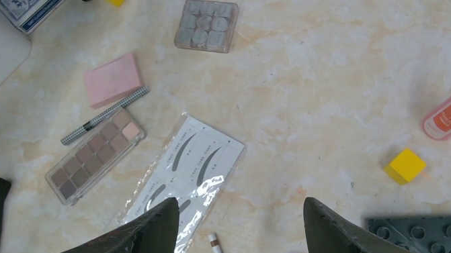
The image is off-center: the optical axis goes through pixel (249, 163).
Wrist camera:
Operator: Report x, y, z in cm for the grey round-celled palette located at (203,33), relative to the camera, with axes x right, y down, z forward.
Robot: -5.6, -16.2, 36.2
